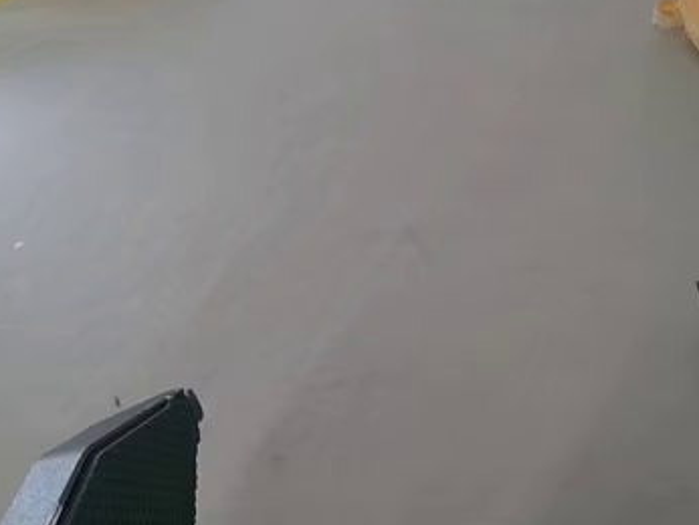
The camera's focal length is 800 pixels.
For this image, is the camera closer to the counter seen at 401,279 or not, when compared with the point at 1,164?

yes

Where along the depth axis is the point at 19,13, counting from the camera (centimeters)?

24.3 centimeters

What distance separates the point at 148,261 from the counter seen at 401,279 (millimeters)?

57 millimeters

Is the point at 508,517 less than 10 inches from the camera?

yes

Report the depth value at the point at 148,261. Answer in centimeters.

17.6 centimeters

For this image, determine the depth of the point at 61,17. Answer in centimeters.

23.8 centimeters

